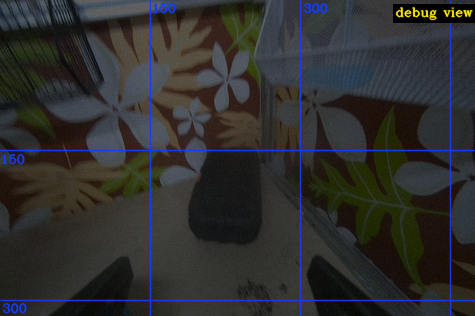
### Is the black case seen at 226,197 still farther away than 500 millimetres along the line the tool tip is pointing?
nope

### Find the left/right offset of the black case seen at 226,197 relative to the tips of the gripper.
11 millimetres right

